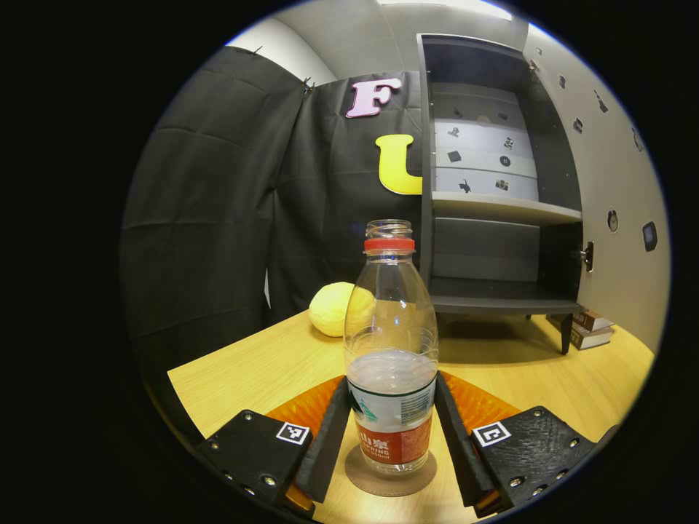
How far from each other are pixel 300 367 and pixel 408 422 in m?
0.346

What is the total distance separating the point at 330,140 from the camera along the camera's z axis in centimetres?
99.5

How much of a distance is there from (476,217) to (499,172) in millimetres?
231

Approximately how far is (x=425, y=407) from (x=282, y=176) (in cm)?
123.8

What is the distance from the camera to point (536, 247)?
0.526 metres

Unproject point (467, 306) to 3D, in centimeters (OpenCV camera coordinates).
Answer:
(20.3, 8.8, 35.6)

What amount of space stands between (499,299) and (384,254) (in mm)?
380

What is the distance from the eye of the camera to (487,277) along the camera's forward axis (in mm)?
598

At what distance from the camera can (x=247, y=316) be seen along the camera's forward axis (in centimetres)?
104.4

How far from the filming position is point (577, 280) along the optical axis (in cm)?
30.2

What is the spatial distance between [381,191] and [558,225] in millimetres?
674

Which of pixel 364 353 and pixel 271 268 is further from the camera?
pixel 271 268

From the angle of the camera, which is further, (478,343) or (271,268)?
(271,268)

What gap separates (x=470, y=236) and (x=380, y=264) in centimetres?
58.3

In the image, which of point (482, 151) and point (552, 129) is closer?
point (552, 129)

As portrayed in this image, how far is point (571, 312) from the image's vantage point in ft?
0.871

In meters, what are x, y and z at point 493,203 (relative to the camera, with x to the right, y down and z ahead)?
(0.240, -0.117, 0.327)

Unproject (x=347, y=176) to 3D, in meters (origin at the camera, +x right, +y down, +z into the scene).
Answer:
(-0.020, -0.424, 0.954)

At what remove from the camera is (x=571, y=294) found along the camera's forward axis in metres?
0.323

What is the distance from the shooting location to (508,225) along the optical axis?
552 mm

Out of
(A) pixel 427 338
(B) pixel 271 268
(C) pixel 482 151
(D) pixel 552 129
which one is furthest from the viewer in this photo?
(B) pixel 271 268

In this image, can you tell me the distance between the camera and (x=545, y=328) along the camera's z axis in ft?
1.464

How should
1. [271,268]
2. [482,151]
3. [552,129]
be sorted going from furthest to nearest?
1. [271,268]
2. [482,151]
3. [552,129]
